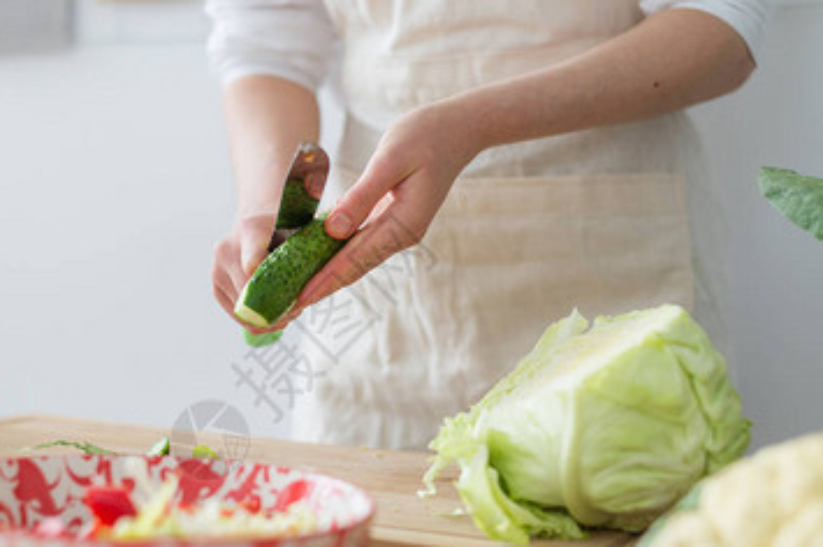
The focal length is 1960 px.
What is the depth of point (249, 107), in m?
1.812
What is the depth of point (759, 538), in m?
0.917
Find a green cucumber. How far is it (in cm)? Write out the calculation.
Location: (286, 274)
Opposite edges: (244, 321), (325, 232)
Apparent span = √((325 − 244)² + (321 − 232)²) = 120 px
Actual span ≈ 8.5 cm
Distance from the camera = focal length × actual span / apparent span = 1960 × 8.5 / 120 = 138.8 cm
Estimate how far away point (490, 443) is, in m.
1.261
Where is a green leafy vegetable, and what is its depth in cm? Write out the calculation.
Location: (594, 427)
Opposite edges: (427, 492), (726, 372)
Apparent span = √((726 − 427)² + (492 − 372)²) = 322 px
Actual span ≈ 20.2 cm
Distance from the camera = focal length × actual span / apparent span = 1960 × 20.2 / 322 = 123.0 cm
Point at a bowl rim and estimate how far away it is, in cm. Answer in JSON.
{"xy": [165, 541], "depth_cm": 95.6}
